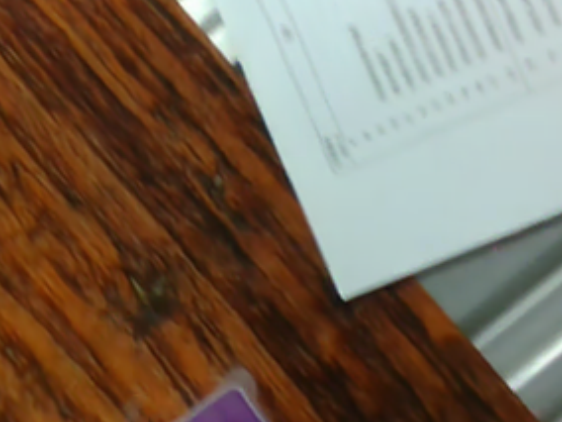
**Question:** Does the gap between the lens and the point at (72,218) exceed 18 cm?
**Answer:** yes

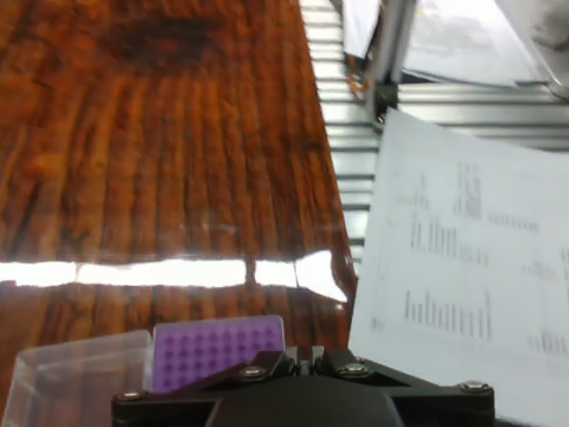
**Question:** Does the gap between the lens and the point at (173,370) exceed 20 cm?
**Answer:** yes

